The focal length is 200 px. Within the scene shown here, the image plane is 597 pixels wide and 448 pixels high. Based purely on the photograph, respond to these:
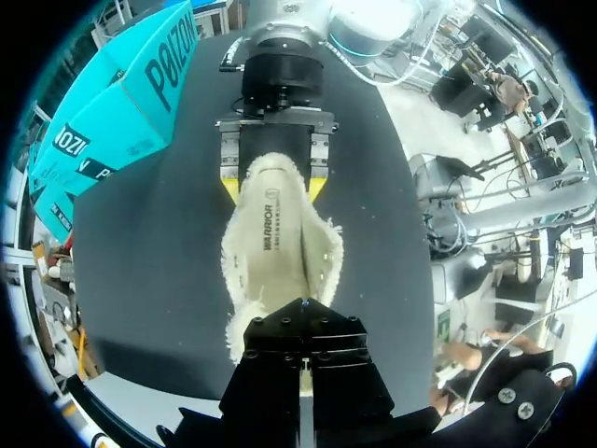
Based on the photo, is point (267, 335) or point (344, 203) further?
point (344, 203)

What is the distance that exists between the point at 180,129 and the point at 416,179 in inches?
40.03

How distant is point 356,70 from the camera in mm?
312

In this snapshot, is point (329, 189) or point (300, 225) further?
point (329, 189)

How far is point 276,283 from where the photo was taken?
0.214 meters

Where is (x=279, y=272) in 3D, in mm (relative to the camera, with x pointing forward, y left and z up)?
(216, 28, -47)

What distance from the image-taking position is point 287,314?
89mm

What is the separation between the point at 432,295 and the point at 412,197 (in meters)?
0.166

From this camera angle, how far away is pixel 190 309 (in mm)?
212

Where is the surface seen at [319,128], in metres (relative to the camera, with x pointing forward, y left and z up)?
(0.189, -0.016, 0.108)

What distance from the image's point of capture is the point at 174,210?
226 millimetres

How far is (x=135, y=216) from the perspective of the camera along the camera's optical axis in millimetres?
214

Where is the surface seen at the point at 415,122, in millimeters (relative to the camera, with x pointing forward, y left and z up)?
(1251, -909, 876)

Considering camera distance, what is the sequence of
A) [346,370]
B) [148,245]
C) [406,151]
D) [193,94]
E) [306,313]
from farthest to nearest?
[406,151] → [193,94] → [148,245] → [306,313] → [346,370]

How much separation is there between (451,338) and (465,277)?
70.3cm

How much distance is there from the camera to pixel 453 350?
3.307 ft

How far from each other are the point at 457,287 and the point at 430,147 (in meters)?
1.094

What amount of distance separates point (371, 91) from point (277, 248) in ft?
1.148

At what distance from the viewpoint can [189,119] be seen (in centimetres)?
24.5

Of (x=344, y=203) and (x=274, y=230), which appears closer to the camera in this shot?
(x=274, y=230)

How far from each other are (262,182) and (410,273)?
0.245 meters

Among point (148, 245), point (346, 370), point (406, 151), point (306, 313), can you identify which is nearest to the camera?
point (346, 370)

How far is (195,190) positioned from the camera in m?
0.234
